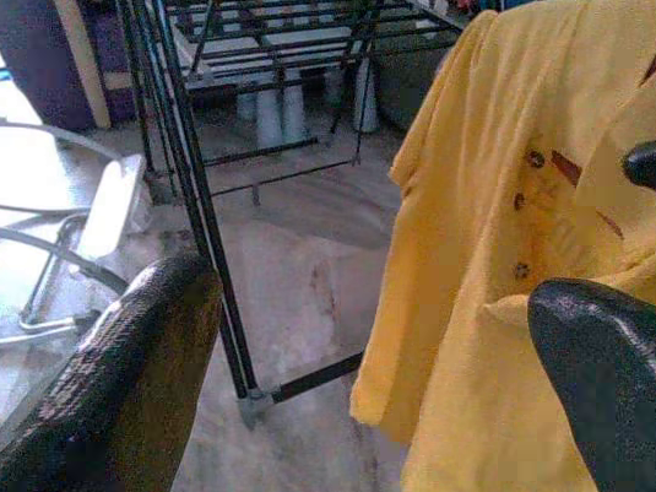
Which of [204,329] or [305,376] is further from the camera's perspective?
[305,376]

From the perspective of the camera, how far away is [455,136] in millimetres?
400

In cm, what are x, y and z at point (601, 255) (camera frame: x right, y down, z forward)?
(16.5, 0.6, 29.5)

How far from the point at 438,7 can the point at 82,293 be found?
1.062m

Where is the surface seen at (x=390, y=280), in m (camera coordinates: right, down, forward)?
(0.061, 0.033, 0.481)

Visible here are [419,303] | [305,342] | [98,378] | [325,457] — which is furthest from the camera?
[305,342]

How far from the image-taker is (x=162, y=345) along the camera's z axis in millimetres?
73

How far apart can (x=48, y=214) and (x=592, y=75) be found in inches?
49.50

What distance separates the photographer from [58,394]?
2.39 inches

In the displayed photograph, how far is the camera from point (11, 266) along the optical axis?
110.5 cm

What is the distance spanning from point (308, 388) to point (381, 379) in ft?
1.237

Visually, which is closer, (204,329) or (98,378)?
(98,378)

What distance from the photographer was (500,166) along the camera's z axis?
349 millimetres

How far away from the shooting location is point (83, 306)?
1025 millimetres

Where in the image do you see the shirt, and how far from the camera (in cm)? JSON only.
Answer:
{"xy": [500, 277], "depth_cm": 34.4}

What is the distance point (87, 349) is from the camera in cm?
6.7

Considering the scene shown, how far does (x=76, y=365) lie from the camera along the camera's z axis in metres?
0.065

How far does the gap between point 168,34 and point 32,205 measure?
33.06 inches
